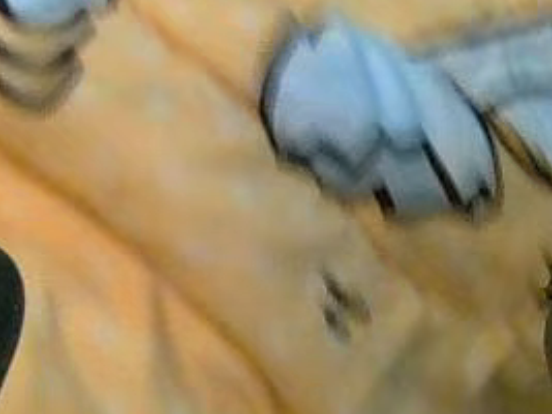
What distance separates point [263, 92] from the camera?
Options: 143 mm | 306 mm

306 mm

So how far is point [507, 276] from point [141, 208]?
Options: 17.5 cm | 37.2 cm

17.5 cm

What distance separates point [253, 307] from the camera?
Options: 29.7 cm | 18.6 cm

29.7 cm

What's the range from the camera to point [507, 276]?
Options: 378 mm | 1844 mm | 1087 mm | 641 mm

378 mm

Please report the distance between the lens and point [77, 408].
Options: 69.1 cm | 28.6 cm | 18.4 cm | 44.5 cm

28.6 cm

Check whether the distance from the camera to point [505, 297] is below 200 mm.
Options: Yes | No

No

